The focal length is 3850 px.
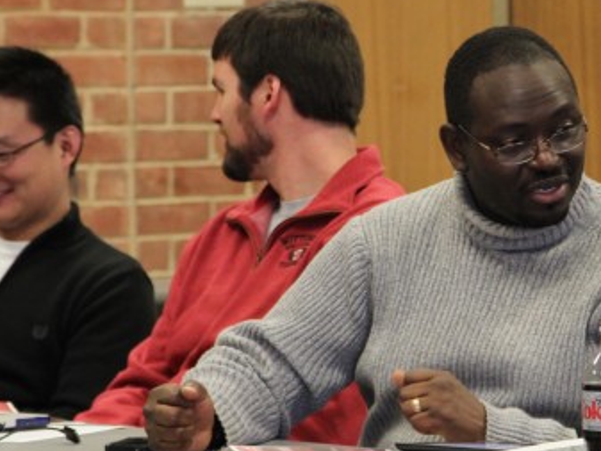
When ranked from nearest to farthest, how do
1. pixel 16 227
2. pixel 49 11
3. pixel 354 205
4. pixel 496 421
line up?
pixel 496 421
pixel 354 205
pixel 16 227
pixel 49 11

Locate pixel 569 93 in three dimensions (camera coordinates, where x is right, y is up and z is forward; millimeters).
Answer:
(374, 184, 5353)

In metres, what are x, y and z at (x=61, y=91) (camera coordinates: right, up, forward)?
(-0.47, 0.26, 7.55)

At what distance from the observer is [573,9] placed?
10111mm

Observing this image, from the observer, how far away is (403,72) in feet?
31.7

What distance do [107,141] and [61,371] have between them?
7.14 feet

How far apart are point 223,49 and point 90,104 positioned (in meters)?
2.43

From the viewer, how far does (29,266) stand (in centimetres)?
728

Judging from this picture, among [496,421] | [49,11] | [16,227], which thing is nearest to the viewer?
[496,421]

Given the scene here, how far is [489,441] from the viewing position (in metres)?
5.03

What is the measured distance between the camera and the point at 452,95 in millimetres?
5592

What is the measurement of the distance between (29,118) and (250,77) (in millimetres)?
1005

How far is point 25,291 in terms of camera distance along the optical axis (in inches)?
285

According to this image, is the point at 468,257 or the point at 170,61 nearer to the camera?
the point at 468,257

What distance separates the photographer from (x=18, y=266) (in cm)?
728

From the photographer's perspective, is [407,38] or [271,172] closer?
[271,172]

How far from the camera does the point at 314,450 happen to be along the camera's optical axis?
5092 mm

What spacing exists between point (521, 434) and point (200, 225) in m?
4.27

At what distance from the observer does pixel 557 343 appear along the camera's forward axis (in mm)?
5290

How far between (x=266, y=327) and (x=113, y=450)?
443 mm

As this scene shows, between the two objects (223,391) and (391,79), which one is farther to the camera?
(391,79)

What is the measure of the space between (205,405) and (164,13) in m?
4.08

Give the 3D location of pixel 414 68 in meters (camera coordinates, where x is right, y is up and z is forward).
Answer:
(0.29, 0.39, 9.68)
